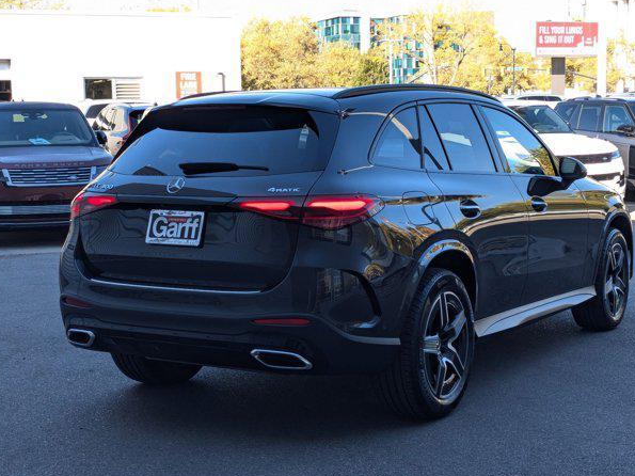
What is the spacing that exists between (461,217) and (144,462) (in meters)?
2.03

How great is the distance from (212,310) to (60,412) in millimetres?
1371

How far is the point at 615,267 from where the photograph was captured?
24.6 ft

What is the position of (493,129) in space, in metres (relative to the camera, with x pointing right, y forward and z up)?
(1.05, 6.22, 0.65)

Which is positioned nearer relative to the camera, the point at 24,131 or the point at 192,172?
the point at 192,172

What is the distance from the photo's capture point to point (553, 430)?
5037mm

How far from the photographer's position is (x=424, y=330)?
5.00m

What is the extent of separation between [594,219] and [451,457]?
2.96m

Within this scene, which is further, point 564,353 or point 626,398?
point 564,353

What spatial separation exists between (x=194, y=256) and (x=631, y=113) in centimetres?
1351

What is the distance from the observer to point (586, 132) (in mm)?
17655

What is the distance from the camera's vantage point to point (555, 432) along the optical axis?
500 cm

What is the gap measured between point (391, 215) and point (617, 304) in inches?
131

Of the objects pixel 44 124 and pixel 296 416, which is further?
pixel 44 124

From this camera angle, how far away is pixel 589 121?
17.8 metres

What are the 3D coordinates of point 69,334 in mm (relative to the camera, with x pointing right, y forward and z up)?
(-1224, 5152, -478)

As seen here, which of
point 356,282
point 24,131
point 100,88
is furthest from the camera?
point 100,88

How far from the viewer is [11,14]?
142 ft

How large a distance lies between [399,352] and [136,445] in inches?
51.8

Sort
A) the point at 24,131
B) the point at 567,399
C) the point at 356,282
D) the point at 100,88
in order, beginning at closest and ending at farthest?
1. the point at 356,282
2. the point at 567,399
3. the point at 24,131
4. the point at 100,88

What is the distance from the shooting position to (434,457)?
4657 mm

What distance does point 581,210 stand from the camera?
687cm

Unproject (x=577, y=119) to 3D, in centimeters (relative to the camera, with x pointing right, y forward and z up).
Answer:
(450, 1805, 206)
